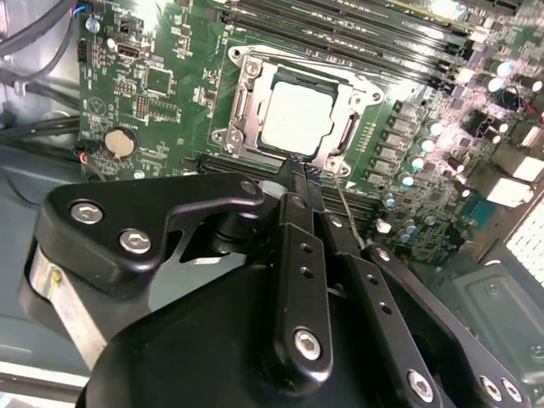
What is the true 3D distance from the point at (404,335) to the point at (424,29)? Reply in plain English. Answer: Taking depth into account, the point at (404,335) and the point at (424,29) are 188 mm apart.
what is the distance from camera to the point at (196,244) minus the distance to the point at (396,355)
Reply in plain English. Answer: Taking the point at (396,355) as the reference, the point at (196,244) is farther away by 38 mm.
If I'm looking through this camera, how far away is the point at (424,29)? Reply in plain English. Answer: In this image, the depth of the point at (424,29) is roughly 196 mm.
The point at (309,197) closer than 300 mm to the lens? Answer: yep
